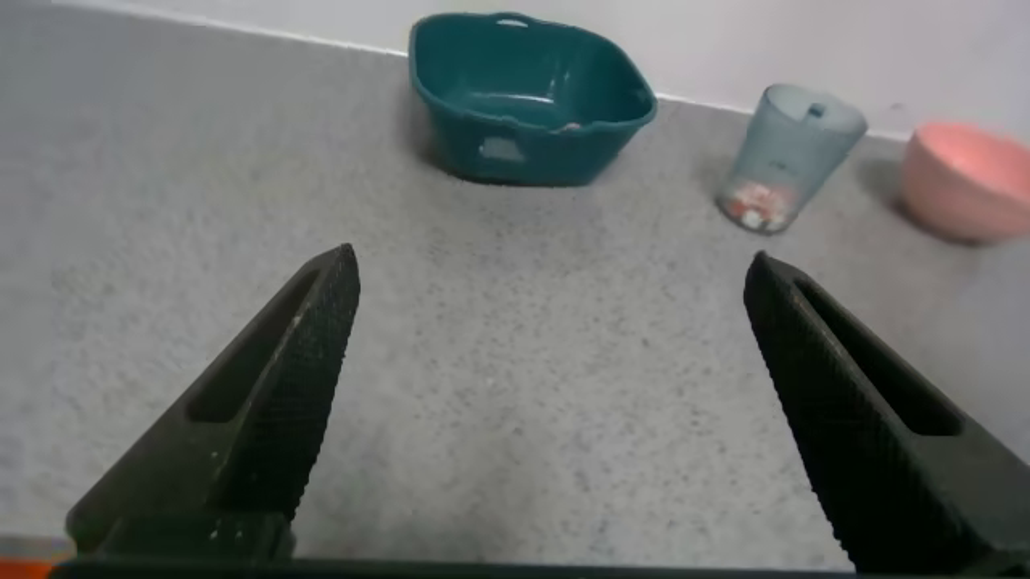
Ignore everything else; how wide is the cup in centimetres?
7.5 cm
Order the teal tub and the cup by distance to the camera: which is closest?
the cup
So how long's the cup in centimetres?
14.0 cm
